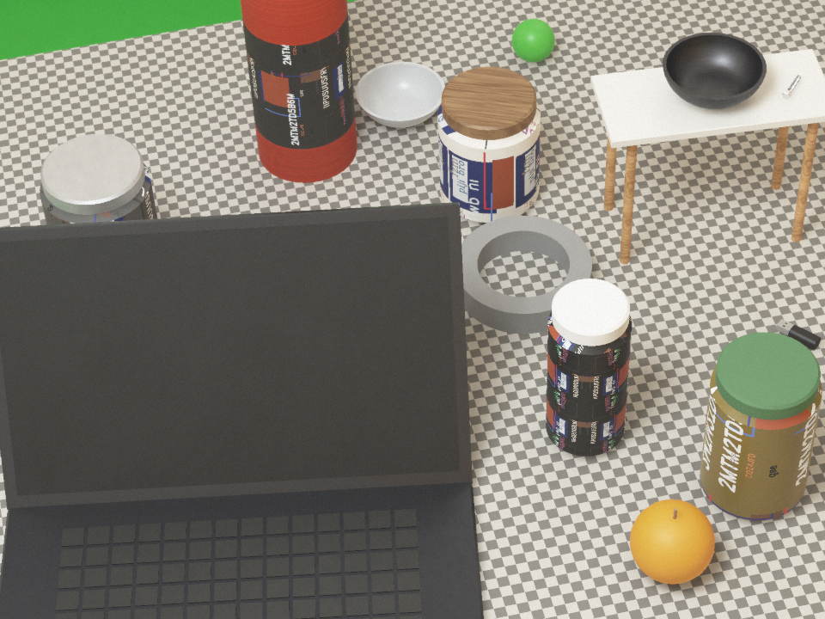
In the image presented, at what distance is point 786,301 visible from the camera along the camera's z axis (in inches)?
65.67

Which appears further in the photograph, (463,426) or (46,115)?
(46,115)

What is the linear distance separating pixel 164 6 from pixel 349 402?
196.7 cm

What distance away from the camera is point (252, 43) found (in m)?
1.689

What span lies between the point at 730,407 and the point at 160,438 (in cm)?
42.1

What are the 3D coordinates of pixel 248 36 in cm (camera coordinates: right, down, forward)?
(-13.6, -22.6, 168.9)

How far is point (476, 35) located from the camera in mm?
1910

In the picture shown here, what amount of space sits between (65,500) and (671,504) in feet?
1.484

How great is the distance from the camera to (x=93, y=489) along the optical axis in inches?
60.25

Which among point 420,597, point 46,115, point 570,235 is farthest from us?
point 46,115

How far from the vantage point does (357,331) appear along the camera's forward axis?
1500 mm

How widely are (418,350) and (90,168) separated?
1.018 feet

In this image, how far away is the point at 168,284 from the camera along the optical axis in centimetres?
148.6

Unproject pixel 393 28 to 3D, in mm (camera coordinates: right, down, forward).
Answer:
(-18, -265, 1921)

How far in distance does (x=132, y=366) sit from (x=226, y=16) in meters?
1.912

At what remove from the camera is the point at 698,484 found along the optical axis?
60.75 inches

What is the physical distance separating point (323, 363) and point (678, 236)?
376 mm

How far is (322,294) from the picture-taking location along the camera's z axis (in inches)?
58.70

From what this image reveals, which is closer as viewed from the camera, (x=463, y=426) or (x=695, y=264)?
(x=463, y=426)

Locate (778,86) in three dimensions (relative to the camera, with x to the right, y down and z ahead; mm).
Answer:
(293, -178, 1630)

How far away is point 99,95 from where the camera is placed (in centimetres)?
186.9

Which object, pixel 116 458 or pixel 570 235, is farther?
pixel 570 235

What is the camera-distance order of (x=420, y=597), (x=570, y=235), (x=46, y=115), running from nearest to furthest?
(x=420, y=597)
(x=570, y=235)
(x=46, y=115)
